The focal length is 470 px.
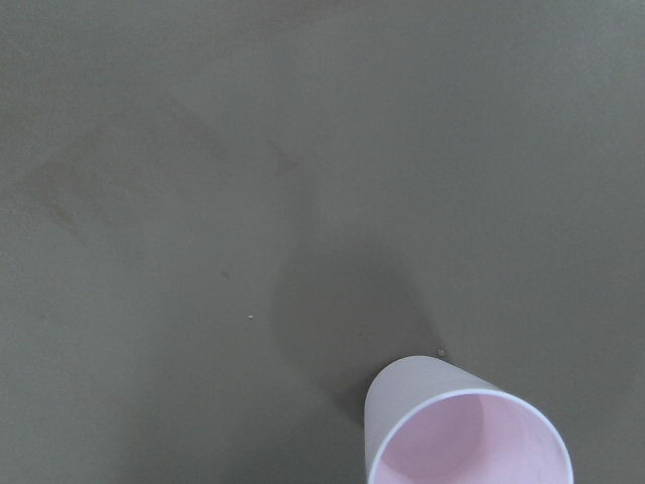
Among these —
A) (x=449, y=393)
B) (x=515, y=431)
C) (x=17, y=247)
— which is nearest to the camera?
(x=449, y=393)

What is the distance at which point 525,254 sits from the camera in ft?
0.824

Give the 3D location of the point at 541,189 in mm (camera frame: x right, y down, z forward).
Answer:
(117, -30, 250)

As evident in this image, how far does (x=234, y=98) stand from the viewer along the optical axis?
0.788ft

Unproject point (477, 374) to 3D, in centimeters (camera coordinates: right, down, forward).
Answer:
(8.3, 7.0, 25.2)

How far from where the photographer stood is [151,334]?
0.797 feet

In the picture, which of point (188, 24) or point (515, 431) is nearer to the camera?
point (515, 431)

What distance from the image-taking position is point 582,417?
0.841 feet

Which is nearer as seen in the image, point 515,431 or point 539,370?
point 515,431

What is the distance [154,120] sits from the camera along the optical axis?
239 mm

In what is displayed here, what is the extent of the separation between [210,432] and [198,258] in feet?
0.300

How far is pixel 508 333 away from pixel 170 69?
22.4 centimetres

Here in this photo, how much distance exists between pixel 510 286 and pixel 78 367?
0.231 meters

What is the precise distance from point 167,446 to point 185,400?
0.026 metres

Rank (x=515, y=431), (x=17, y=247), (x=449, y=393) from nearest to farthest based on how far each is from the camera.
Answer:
1. (x=449, y=393)
2. (x=515, y=431)
3. (x=17, y=247)

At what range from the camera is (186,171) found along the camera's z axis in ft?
0.789

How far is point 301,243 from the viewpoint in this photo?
0.245 meters

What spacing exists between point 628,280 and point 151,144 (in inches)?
10.40

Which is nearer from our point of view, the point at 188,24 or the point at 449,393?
the point at 449,393

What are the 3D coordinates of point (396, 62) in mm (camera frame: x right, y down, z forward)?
(38, -95, 244)

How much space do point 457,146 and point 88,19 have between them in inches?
7.84

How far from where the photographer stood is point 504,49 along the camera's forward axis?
247 mm

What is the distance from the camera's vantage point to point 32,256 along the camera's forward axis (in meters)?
0.238
